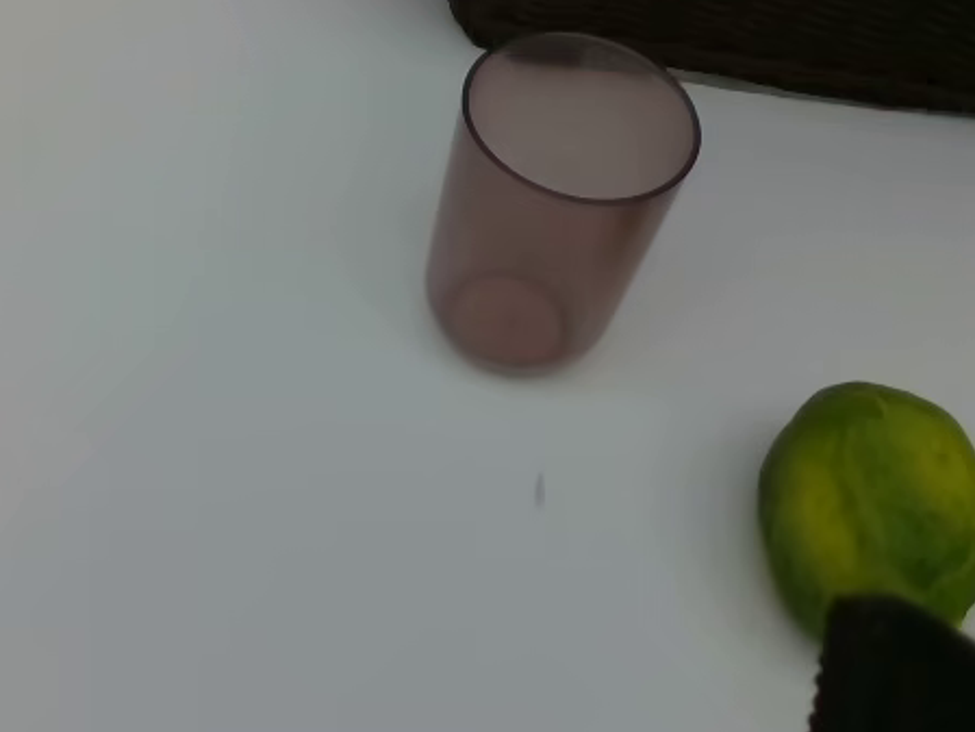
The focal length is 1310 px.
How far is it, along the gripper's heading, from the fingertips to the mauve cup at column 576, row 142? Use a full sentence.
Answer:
The axial distance from the jaws to the mauve cup at column 576, row 142 is 29.2 cm.
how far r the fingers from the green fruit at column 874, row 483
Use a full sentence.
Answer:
The distance separating the green fruit at column 874, row 483 from the fingertips is 27.7 cm.
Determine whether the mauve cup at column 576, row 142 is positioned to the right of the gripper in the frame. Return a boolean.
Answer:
true
